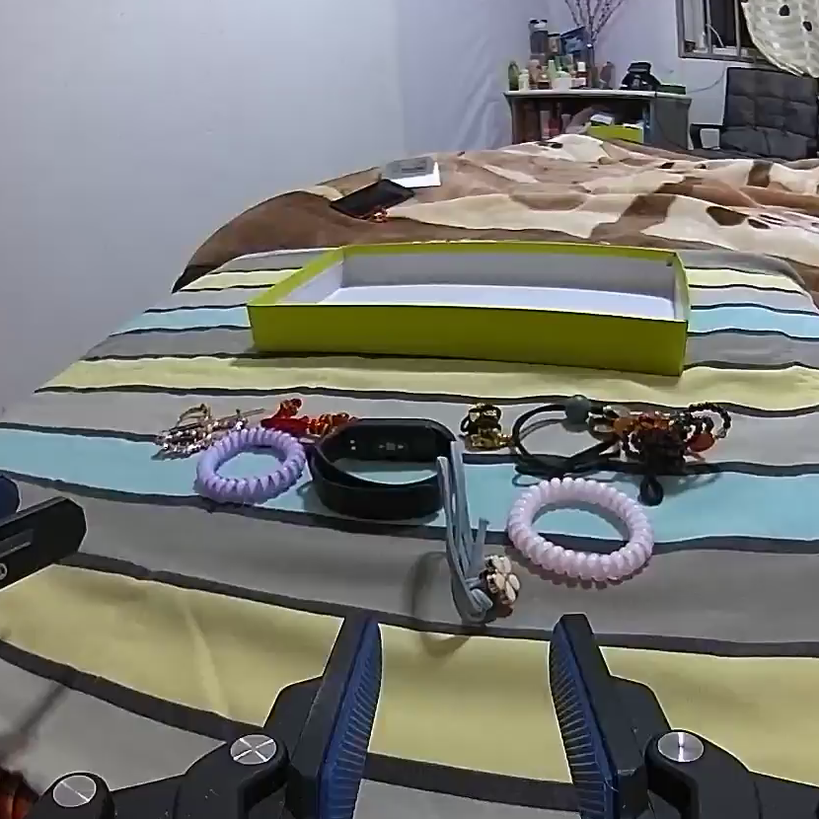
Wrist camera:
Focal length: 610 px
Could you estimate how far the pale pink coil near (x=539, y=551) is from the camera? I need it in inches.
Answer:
8.1 in
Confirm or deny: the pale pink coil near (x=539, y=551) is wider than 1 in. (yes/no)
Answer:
yes
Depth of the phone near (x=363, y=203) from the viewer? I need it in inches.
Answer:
39.4 in
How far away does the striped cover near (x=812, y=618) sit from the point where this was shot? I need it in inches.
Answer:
6.8 in
